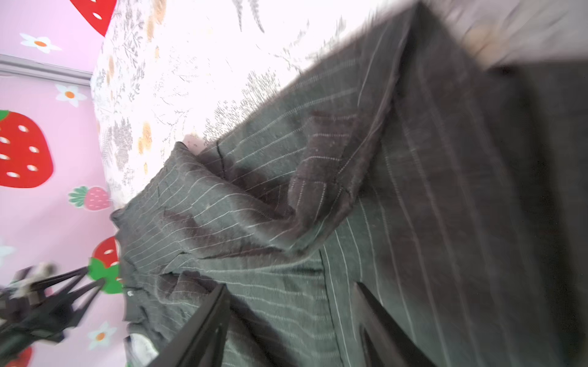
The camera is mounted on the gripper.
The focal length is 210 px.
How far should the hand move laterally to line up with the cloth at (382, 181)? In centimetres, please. Looks like 4.7 cm to the right.
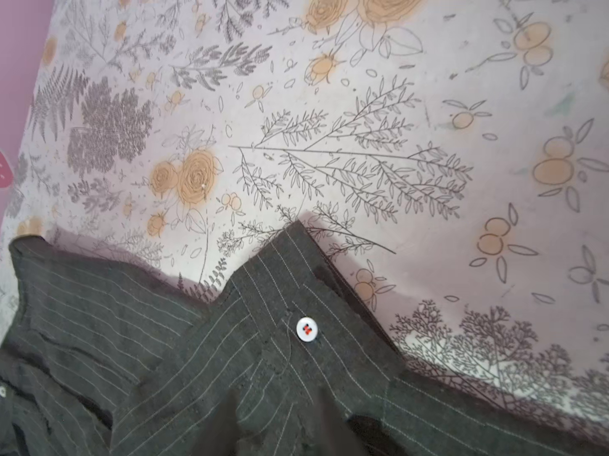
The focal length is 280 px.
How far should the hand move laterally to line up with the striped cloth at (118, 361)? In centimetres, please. Looks like 13.3 cm to the left.
